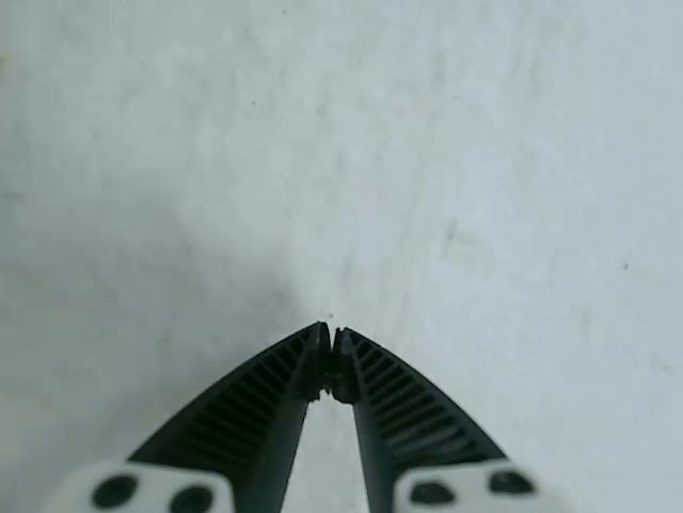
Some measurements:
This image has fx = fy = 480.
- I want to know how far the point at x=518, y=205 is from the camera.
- Approximately 6.6 inches.
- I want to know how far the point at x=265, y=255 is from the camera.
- Approximately 5.4 inches.
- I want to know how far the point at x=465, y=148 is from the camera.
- Approximately 6.3 inches.
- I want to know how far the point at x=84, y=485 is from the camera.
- Approximately 2.8 inches.
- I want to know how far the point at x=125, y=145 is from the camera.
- Approximately 4.9 inches.
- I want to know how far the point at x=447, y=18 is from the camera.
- Approximately 6.2 inches.
